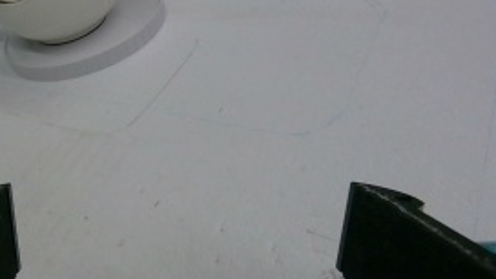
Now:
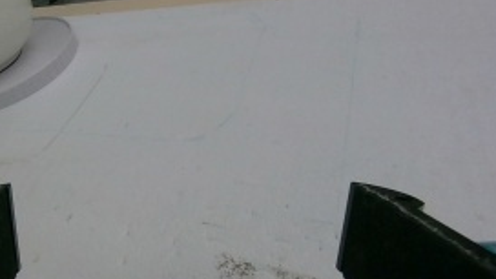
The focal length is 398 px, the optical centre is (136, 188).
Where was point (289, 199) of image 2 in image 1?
hidden
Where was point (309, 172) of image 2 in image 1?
[437, 190]
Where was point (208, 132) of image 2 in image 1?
[315, 128]
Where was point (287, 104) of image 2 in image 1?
[411, 107]
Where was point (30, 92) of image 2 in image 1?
[114, 60]
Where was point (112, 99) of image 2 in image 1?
[204, 78]
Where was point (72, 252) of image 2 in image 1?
[159, 242]
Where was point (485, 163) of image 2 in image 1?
out of view
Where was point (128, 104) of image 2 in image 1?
[222, 86]
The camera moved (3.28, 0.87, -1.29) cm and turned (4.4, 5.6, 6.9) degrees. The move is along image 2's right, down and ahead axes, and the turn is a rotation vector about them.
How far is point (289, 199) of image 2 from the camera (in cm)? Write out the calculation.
In image 1: hidden, so can't triangulate
Depth ~ 21.1 cm
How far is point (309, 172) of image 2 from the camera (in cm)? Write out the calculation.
In image 1: (437, 190)
Lens distortion: small
With the camera's turn undone = (437, 190) rotated by (-4.4, -5.6, -6.9) degrees = (380, 188)
Shift in x = 380 - 309 = 71 px
Pixels from centre = 380 - 136 = 244 px
Depth = (focal length * move right - pixels from centre * move ahead) / shift = (398 * 3.28 - 244 * (-1.29)) / 71 = (1305.44 - (-314.76)) / 71 = 1620.2 / 71 = 22.8 cm
